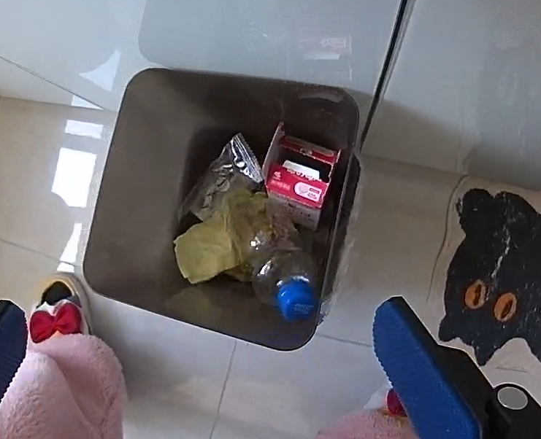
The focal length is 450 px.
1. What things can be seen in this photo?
There is a bin holding a bottle, a small box, a shiny wrapper and a crumpled yellowish piece, along with a mat with a black animal face, a shoe with a red bow, pink fuzzy clothing and blue gripper fingers on a tiled floor.
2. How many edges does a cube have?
A cube has twelve edges.
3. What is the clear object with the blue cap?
a plastic bottle
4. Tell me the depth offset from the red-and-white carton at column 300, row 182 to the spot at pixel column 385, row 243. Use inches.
10.2
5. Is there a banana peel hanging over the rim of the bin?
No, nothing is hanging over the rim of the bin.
